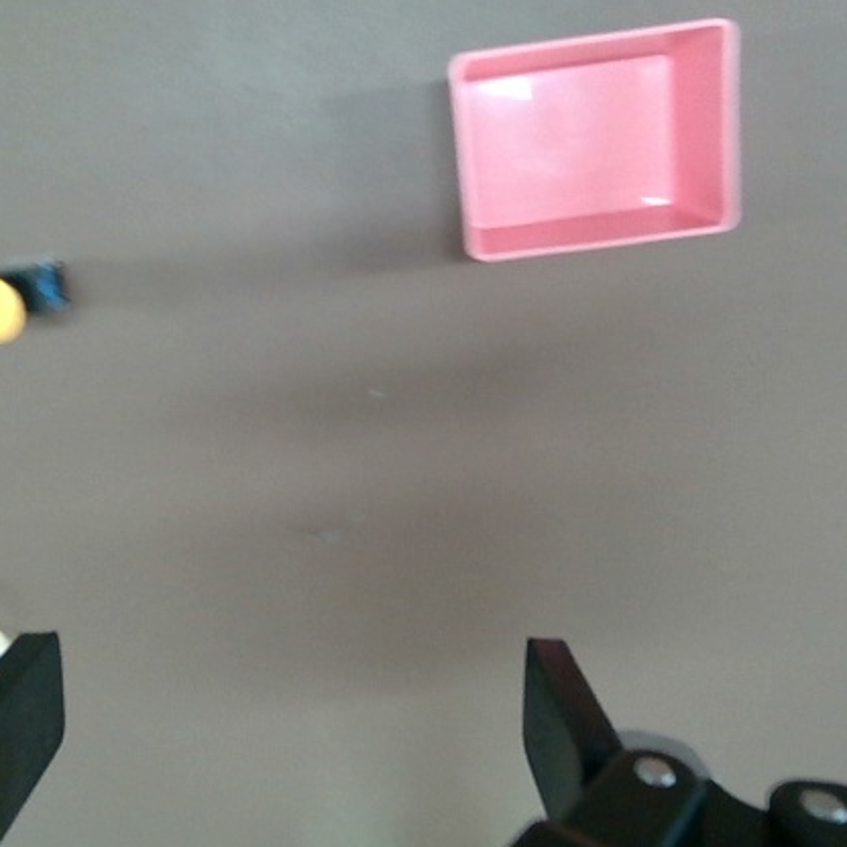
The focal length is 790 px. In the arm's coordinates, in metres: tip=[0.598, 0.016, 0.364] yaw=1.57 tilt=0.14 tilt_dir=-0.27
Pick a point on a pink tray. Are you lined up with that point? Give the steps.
Pink tray: pixel (597, 137)
Where the gripper would land: (352, 322)
Offset right in the picture ≈ 0.152 m
Offset up in the picture ≈ 0.115 m
Picture right, in the arm's axes = (cos(yaw), sin(yaw)) = (cos(1.57), sin(1.57)) = (0.001, 1.000)
Picture up, in the arm's axes = (-sin(yaw), cos(yaw)) = (-1.000, 0.001)
Move = offset right × picture right + offset up × picture up = 0.152 × (0.001, 1.000) + 0.115 × (-1.000, 0.001) = (-0.115, 0.152) m
New position = tip + move = (0.598, 0.016) + (-0.115, 0.152) = (0.483, 0.168) m
Distance to move = √((-0.115)² + 0.152²) = 0.191 m
Lined up (within 0.02 m)? 0.191 ≥ 0.02, so no
